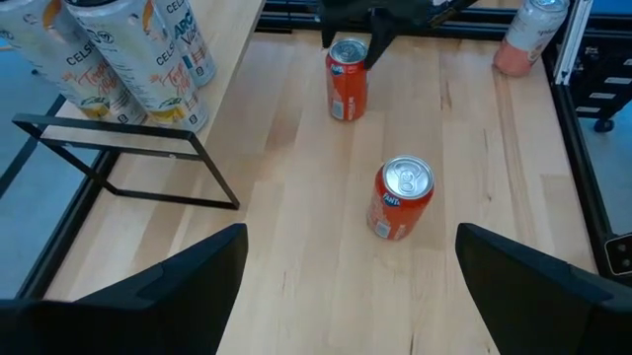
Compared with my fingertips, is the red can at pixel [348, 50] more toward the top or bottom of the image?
The red can at pixel [348, 50] is nearer the top of the image than the fingertips.
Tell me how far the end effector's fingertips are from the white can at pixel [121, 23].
23.6 centimeters from the fingertips.
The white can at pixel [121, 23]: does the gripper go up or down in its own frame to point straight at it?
Move the gripper up.
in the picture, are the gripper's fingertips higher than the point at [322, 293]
Yes.
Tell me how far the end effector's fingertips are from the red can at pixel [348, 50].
39.6 centimeters from the fingertips.
